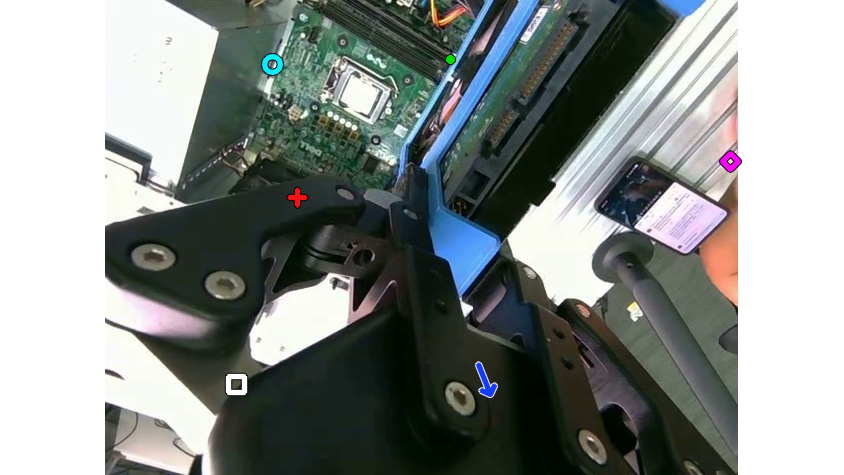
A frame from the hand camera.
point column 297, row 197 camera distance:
96 mm.
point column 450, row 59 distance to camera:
386 mm.
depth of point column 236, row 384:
64 mm.
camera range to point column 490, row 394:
75 mm.
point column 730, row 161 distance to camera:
465 mm.
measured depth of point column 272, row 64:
410 mm.
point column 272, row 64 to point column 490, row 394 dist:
430 mm.
